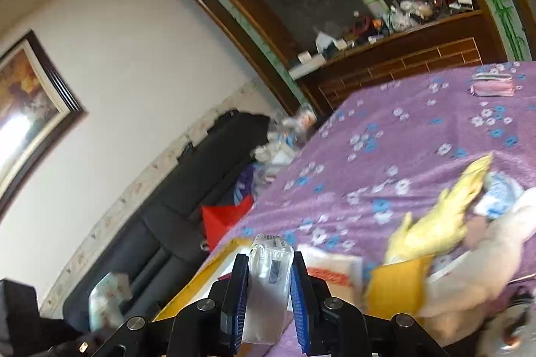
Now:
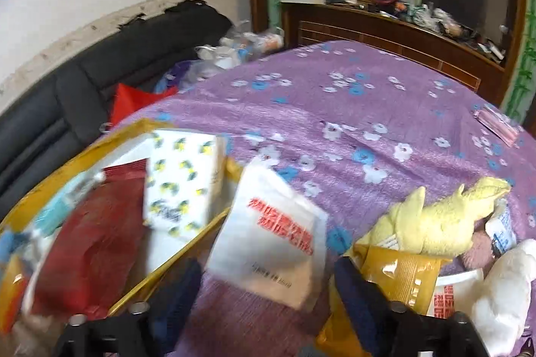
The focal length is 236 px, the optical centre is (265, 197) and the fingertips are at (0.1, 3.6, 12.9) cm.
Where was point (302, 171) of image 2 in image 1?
[342, 235]
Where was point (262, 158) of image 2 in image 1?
[316, 237]
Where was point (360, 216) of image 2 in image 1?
[383, 249]
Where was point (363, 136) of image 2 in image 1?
[372, 191]
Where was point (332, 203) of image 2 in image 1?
[362, 249]
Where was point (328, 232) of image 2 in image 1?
[363, 268]
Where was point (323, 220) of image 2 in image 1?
[359, 261]
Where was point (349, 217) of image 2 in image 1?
[376, 253]
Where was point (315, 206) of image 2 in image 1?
[350, 255]
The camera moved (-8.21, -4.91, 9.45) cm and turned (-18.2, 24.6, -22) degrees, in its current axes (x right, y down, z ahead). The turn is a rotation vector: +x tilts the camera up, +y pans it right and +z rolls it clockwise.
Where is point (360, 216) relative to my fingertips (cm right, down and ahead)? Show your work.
Same point in image 1: (383, 249)
Lens distortion: large, but it mostly cancels out here
With the camera's turn undone = (383, 249) rotated by (18.2, -24.6, 22) degrees = (262, 190)
Shift in x = 262 - 360 = -98 px
Pixels from centre = 262 - 265 = -3 px
Depth = (focal length * move right - pixels from centre * move ahead) / shift = (236 * (-8.21) - (-3) * 9.45) / (-98) = (-1937.56 - (-28.35)) / (-98) = -1909.21 / (-98) = 19.5 cm
Right of the camera ≈ 8.3 cm
Down from the camera ≈ 1.7 cm
From the fingertips = (right, down, depth) - fingertips = (8.3, 1.7, 19.5) - (0.1, 3.6, 12.9) = (8.2, -1.9, 6.6) cm
Between the fingers? no
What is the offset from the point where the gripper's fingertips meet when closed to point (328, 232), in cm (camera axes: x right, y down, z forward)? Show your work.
Same point in image 1: (363, 268)
Lens distortion: large, but it mostly cancels out here
With the camera's turn undone = (363, 268) rotated by (18.2, -24.6, 22) degrees = (240, 199)
Shift in x = 240 - 328 = -88 px
Pixels from centre = 240 - 265 = -25 px
Depth = (focal length * move right - pixels from centre * move ahead) / shift = (236 * (-8.21) - (-25) * 9.45) / (-88) = (-1937.56 - (-236.25)) / (-88) = -1701.31 / (-88) = 19.3 cm
Right of the camera ≈ 5.3 cm
Down from the camera ≈ 3.0 cm
From the fingertips = (right, down, depth) - fingertips = (5.3, 3.0, 19.3) - (0.1, 3.6, 12.9) = (5.2, -0.6, 6.4) cm
Between the fingers? no
